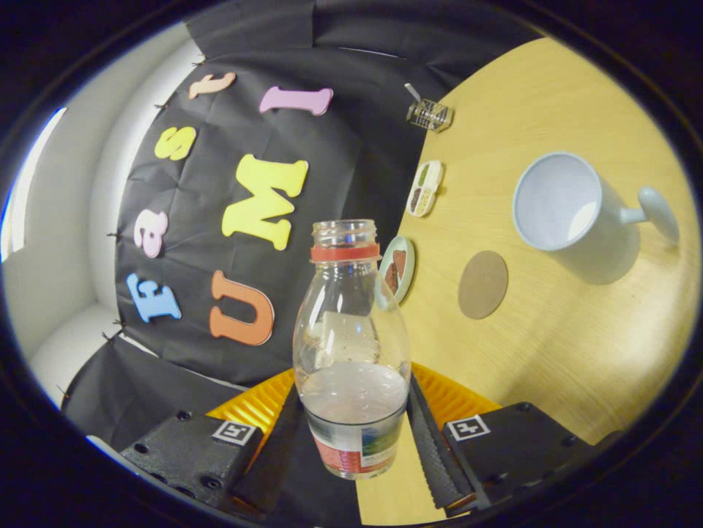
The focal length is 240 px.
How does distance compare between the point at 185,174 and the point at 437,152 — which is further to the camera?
the point at 185,174

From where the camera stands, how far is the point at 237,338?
88.8 centimetres

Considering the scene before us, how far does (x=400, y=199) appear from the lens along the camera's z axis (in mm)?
765

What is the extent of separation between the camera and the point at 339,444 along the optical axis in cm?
9.3

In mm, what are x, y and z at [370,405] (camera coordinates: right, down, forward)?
(9, 74, 92)

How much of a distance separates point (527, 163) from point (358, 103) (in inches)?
29.78

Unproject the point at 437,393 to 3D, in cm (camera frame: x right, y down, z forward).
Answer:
(4.3, 7.3, 9.7)

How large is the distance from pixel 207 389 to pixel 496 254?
1.179m

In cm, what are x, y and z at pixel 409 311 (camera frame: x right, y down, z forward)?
(11.8, 10.9, 46.8)

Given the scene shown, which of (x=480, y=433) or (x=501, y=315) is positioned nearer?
(x=480, y=433)

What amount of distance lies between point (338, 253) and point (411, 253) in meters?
0.436

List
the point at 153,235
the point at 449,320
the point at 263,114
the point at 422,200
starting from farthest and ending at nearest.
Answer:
the point at 153,235 > the point at 263,114 > the point at 422,200 > the point at 449,320

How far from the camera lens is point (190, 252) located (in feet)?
2.743

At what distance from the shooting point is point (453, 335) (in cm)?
29.5

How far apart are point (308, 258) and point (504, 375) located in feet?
2.357

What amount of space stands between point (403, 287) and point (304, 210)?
0.475 metres

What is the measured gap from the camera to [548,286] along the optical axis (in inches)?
6.57

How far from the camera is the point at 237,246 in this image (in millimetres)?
823

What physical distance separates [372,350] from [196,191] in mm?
1020

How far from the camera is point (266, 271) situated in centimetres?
83.1

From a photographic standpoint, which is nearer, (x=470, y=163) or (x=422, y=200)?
(x=470, y=163)

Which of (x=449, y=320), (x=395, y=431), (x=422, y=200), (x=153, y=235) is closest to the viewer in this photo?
(x=395, y=431)

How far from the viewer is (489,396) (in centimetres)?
18.0
